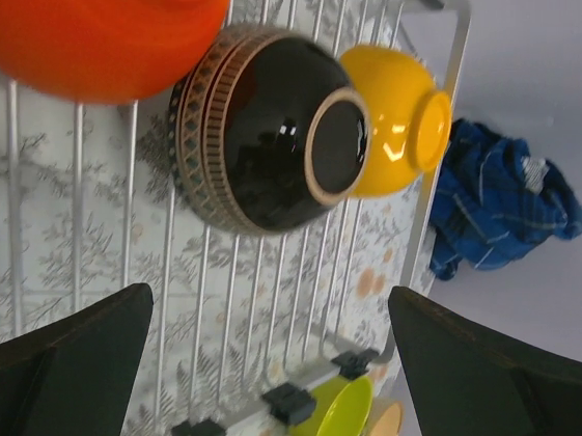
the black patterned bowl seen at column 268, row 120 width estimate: 4 in
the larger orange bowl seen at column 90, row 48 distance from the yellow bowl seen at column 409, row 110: 8 in
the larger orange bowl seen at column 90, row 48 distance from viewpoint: 5 in
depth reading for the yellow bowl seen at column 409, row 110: 10 in
